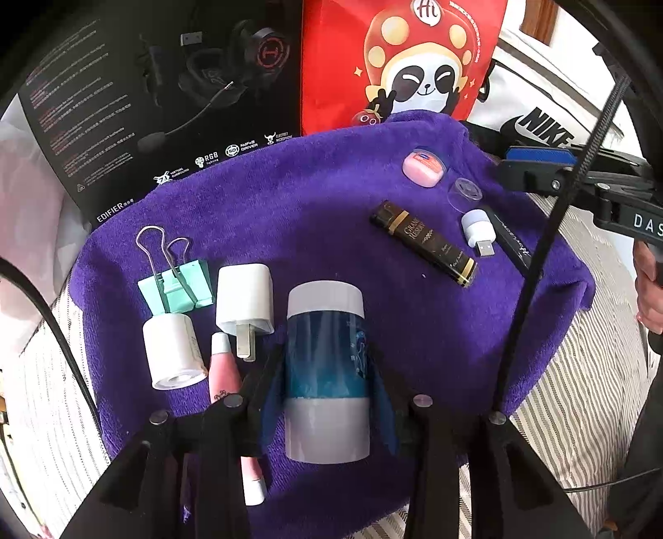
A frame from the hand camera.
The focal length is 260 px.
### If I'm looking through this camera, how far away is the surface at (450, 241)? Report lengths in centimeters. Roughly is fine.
17

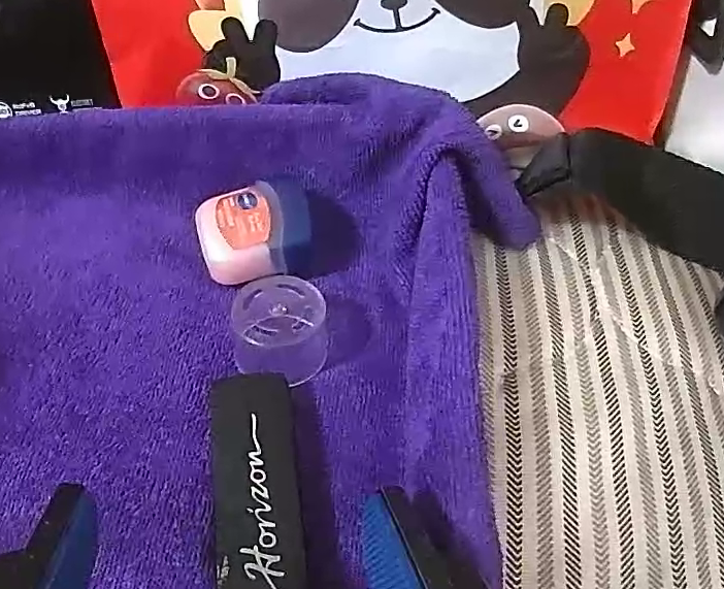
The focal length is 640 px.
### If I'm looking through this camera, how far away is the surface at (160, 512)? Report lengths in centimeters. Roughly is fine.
15

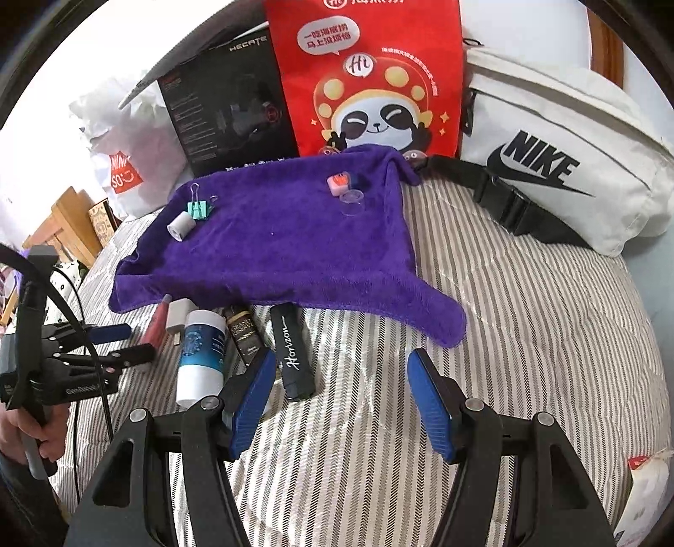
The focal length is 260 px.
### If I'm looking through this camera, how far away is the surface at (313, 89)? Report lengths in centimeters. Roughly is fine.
26

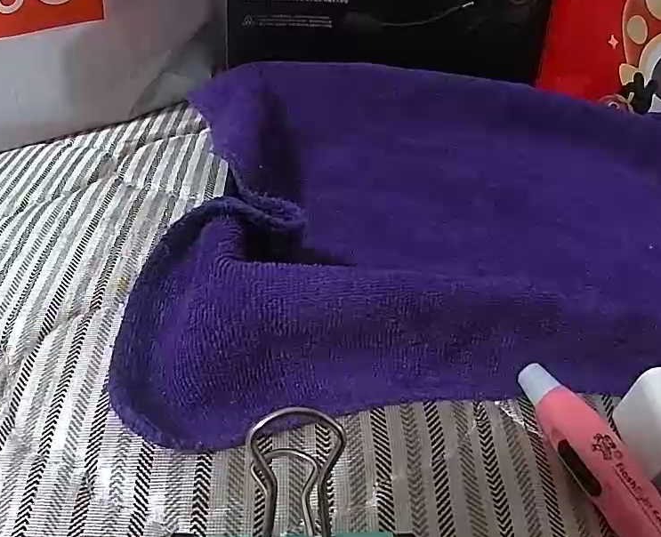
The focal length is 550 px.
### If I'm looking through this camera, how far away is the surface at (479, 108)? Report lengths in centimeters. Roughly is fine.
31

